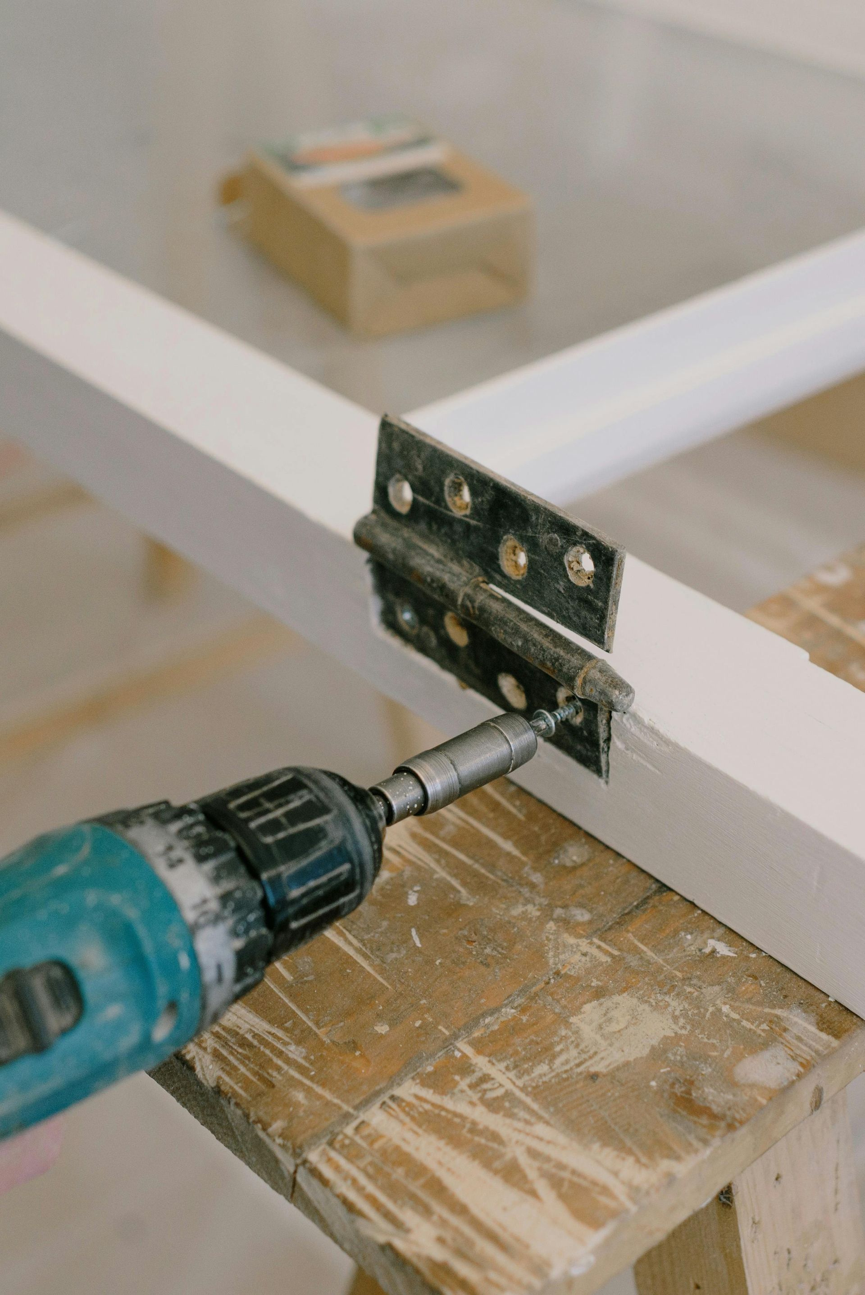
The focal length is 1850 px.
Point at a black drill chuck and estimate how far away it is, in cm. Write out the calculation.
Pixel: (302, 846)
Opposite edges: (266, 773), (337, 921)
Apparent size = sqrt((337 - 266)^2 + (921 - 773)^2) = 164 px
Real size ≈ 4.2 cm
Distance = focal length * real size / apparent size = 1850 * 4.2 / 164 = 47.4 cm
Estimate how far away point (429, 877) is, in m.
0.569
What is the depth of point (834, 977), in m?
0.523
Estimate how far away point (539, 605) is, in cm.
54.0
